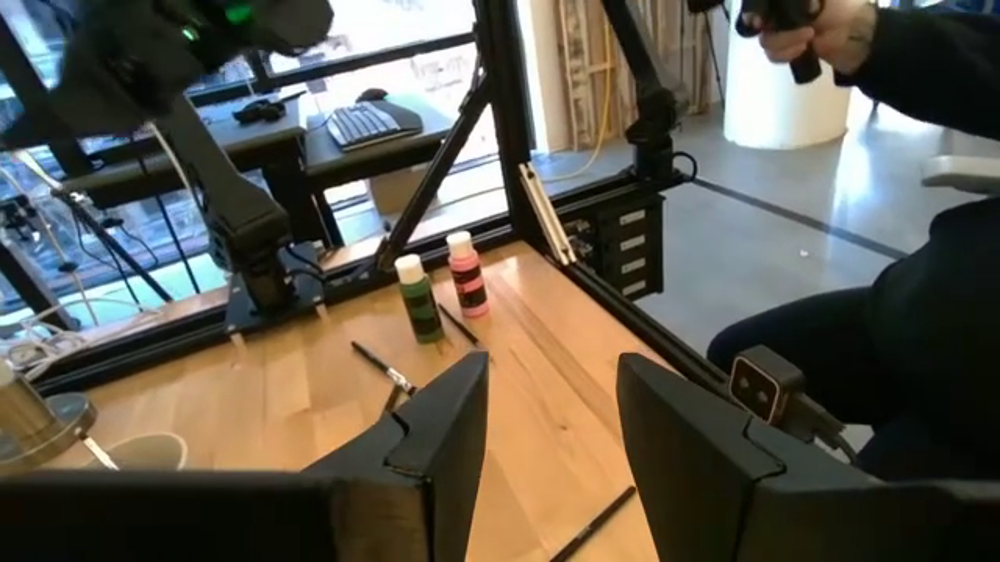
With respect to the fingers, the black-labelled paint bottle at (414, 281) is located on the left.
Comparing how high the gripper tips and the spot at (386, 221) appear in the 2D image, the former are lower.
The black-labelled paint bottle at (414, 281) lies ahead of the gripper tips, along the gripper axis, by 40.8 cm.
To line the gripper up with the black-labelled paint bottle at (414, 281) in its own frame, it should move 10.7 cm left and 12.3 cm down.
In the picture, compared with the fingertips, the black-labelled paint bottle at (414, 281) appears higher.
